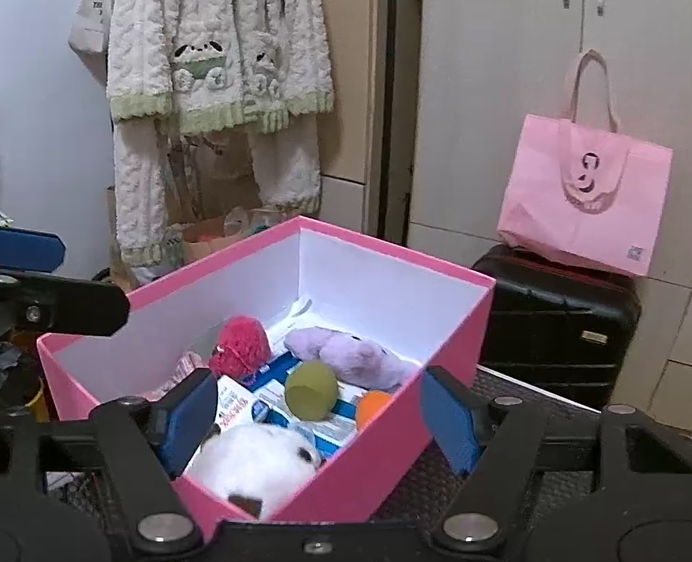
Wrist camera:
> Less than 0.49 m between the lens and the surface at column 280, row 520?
yep
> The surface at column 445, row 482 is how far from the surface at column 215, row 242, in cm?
97.6
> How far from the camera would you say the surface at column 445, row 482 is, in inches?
14.1
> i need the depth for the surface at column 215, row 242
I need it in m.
1.221
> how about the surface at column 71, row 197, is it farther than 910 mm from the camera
yep
